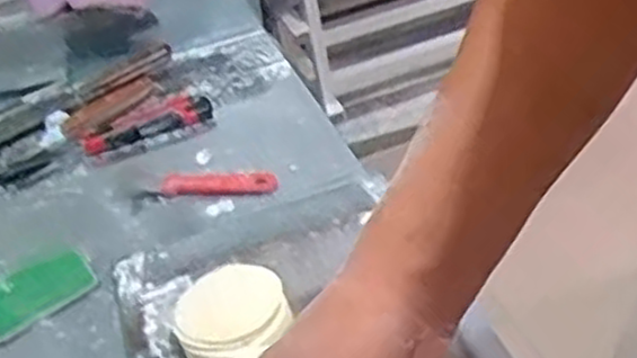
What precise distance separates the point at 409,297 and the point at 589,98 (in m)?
0.147

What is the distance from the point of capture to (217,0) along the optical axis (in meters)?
1.170

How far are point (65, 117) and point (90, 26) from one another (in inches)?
6.58

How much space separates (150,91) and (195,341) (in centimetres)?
47.8

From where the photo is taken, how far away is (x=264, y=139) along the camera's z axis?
96.9 cm

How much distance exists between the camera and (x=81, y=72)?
1.159 metres

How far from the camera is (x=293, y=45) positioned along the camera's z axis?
239.6 cm

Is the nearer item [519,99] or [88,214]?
[519,99]

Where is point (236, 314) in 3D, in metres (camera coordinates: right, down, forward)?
(-0.065, 0.107, 0.676)

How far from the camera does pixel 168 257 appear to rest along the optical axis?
2.566ft

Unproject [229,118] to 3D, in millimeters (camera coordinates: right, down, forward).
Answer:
(-106, -73, 1009)

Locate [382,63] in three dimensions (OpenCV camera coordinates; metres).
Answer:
(0.196, -0.351, 2.524)

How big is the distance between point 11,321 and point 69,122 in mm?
296

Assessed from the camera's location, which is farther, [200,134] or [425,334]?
[200,134]

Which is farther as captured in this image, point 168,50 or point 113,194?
point 168,50

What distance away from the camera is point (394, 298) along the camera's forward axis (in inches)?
15.03

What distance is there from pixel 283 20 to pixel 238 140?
1436 millimetres

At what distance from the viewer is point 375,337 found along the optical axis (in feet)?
1.230

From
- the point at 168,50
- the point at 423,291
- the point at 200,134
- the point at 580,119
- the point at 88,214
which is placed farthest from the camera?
the point at 168,50

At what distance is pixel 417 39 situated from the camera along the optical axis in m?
2.582

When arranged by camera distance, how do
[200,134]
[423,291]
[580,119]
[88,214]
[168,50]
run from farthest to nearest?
[168,50]
[200,134]
[88,214]
[580,119]
[423,291]

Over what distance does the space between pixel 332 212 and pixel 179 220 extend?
15.4 centimetres

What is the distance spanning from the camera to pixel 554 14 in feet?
1.381
